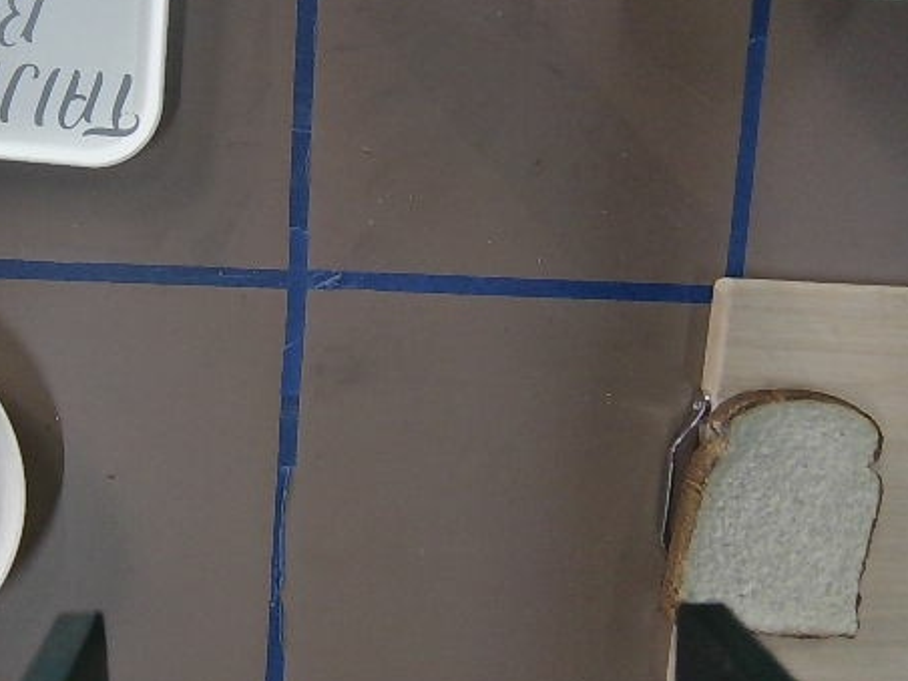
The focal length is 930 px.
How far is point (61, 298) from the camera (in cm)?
47.7
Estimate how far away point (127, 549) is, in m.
0.498
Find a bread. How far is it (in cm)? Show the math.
Location: (782, 491)
Endpoints: (677, 492), (872, 527)
Span in the image = √((872 - 677)² + (527 - 492)²) = 198 px
True span ≈ 10.9 cm
Distance = focal length · true span / span in the image = 930 · 10.9 / 198 = 51.2 cm
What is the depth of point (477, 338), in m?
0.497
